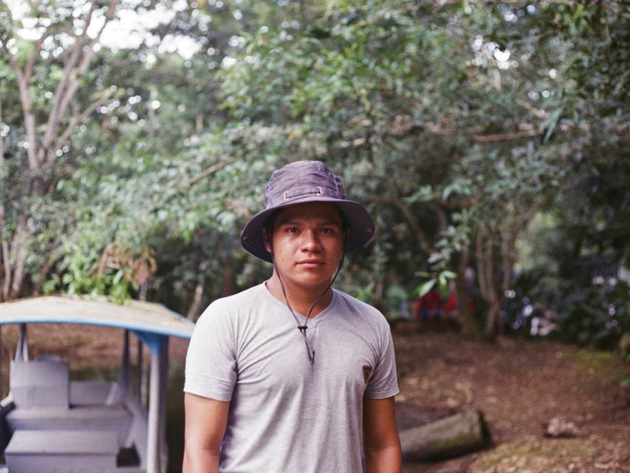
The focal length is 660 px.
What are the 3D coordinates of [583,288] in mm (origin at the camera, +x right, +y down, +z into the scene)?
(5444, 1056, 13362)

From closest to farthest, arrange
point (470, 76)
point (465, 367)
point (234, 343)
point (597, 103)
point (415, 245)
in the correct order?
1. point (234, 343)
2. point (597, 103)
3. point (470, 76)
4. point (465, 367)
5. point (415, 245)

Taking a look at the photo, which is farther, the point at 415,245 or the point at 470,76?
the point at 415,245

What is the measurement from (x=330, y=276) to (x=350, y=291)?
6.06 metres

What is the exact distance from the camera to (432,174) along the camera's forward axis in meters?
11.1

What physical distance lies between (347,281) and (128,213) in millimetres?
3256

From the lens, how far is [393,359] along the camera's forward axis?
83.4 inches

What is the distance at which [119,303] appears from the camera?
18.9 feet

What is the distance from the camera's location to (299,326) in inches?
76.3

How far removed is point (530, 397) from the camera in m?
9.27

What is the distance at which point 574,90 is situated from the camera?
4.64m

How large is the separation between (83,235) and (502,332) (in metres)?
9.71

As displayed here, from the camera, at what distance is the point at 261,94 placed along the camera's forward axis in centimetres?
672

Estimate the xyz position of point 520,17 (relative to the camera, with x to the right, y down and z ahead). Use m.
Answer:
(2.28, -2.42, 7.30)

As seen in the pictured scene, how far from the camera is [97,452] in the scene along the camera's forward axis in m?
4.99

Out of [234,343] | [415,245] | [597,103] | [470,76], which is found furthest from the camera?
[415,245]

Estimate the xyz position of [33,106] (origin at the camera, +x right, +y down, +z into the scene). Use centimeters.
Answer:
(-586, -270, 1356)

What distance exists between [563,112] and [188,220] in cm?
348

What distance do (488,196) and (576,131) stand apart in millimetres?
982

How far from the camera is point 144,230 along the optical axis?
629 cm

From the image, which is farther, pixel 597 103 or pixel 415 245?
pixel 415 245

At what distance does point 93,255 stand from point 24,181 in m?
7.72

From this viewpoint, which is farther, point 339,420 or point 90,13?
point 90,13
